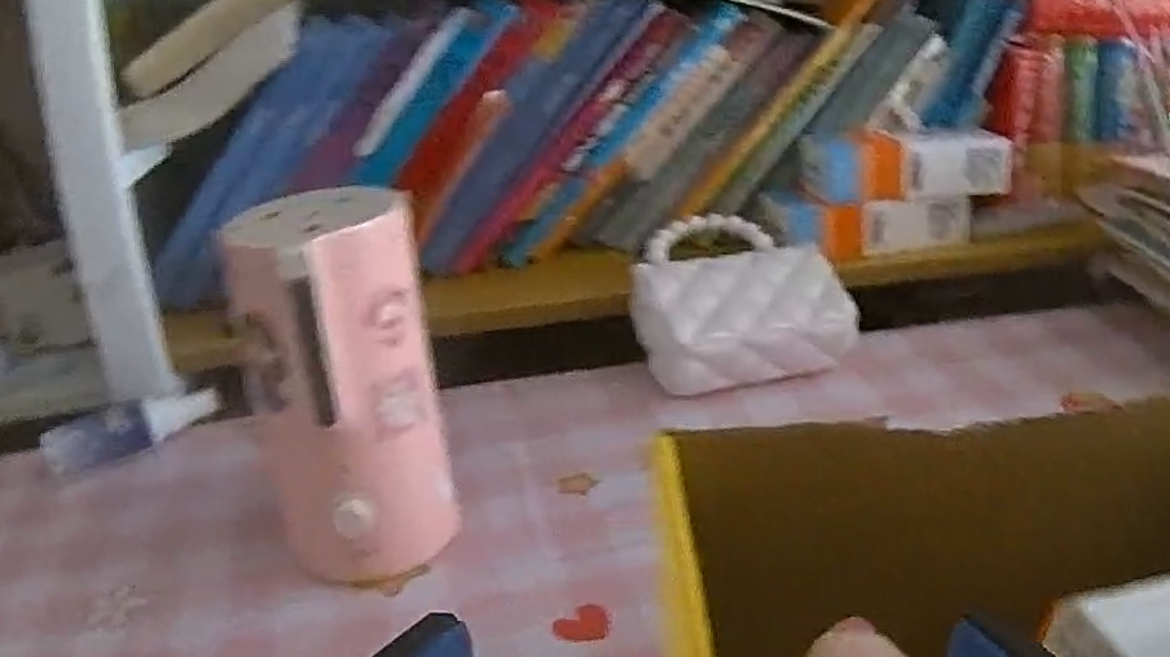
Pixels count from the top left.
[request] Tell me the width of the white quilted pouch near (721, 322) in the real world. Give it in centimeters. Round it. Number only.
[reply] 13
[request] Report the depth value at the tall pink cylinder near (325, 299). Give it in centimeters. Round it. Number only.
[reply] 35
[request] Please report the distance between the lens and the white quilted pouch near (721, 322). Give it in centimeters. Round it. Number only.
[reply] 55
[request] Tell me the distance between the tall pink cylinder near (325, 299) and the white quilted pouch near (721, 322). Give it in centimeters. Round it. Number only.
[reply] 25
